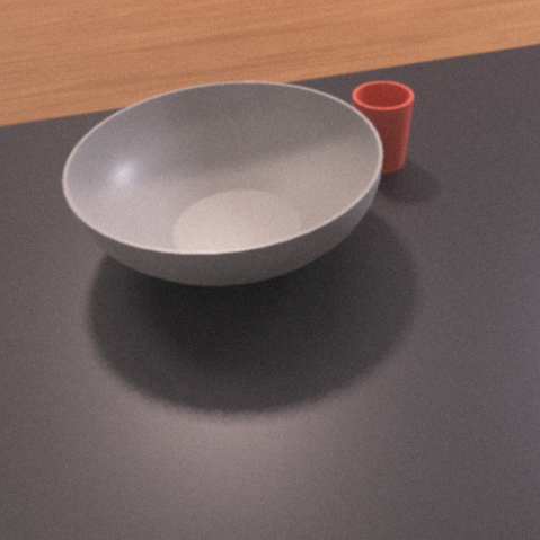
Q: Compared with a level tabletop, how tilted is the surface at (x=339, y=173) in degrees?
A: About 42 deg
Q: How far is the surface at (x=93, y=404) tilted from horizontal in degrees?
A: About 0 deg
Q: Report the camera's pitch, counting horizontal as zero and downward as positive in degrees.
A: About 42 deg
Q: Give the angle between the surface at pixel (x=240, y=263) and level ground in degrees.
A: About 82 deg
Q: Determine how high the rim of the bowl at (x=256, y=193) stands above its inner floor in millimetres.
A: About 44 mm
